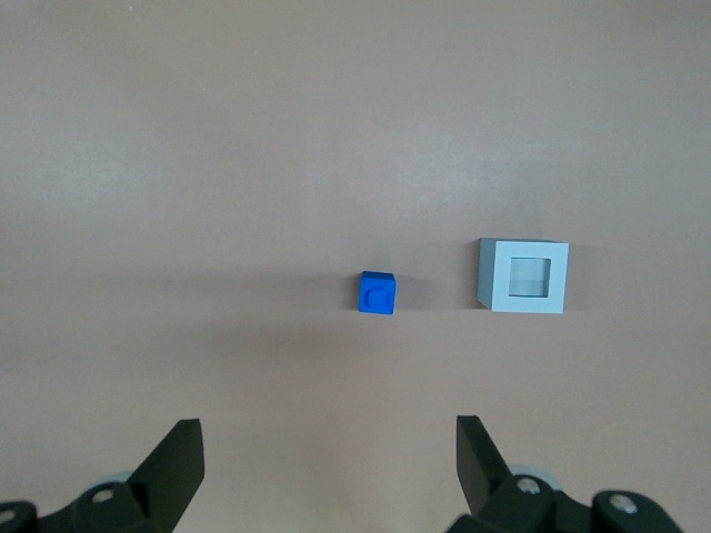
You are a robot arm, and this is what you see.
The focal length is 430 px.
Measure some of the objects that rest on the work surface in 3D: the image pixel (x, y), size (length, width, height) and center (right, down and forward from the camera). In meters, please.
1. blue cube: [378, 290], [0.046, 0.046, 0.078], [0.030, 0.033, 0.584] m
2. light blue square block: [514, 275], [0.097, 0.091, 0.080], [0.217, 0.008, 0.572] m

